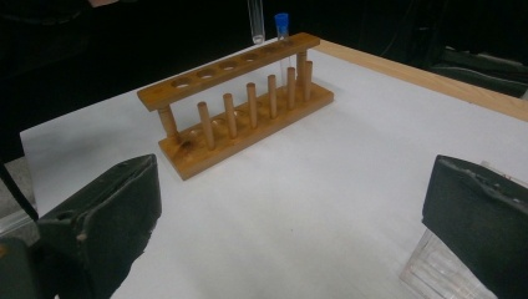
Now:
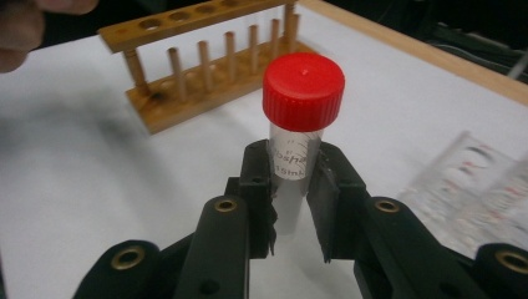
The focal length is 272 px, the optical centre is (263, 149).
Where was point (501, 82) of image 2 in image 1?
[516, 105]
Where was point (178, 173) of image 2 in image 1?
[211, 216]
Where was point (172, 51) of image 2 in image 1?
[200, 106]
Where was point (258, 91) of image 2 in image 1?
[278, 132]
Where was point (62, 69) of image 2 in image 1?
[101, 124]
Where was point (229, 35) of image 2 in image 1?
[250, 86]
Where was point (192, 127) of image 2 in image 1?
[220, 171]
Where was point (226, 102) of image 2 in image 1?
[249, 145]
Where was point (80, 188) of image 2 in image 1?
hidden
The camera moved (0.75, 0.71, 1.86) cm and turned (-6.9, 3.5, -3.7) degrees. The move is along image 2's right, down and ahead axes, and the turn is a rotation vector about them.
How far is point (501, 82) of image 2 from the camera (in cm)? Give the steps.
Same point in image 1: (516, 105)
Lens distortion: small
With the camera's turn undone = (516, 105) rotated by (6.9, -3.5, 3.7) degrees = (495, 89)
Shift in y = 89 − 82 = 7 px, too small to triangulate
Depth by eye ≈ 38.7 cm
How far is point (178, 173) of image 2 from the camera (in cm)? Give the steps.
Same point in image 1: (211, 216)
Lens distortion: small
With the camera's turn undone = (211, 216) rotated by (6.9, -3.5, 3.7) degrees = (192, 179)
Shift in x = 192 − 178 = 14 px
Pixels from centre = 192 − 263 = -71 px
Depth = (focal length × move right − pixels from centre × move ahead) / shift = (272 × 0.75 − (-71) × 1.86) / 14 = (204 − (-132.06)) / 14 = 336.06 / 14 = 24.0 cm
